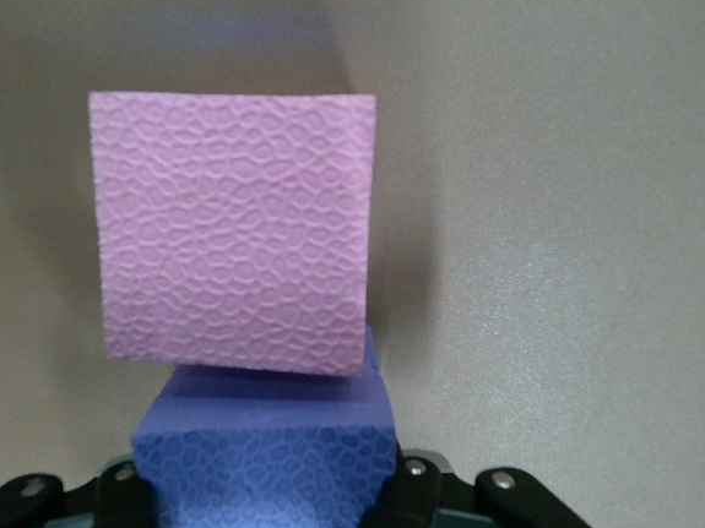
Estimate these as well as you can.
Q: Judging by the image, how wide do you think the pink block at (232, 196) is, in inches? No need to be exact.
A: around 2 in
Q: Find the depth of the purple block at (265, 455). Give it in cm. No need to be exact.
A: around 11 cm
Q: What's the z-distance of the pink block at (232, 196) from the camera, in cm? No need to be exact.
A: around 10 cm
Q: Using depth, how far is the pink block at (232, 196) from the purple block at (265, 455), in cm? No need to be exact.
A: around 6 cm
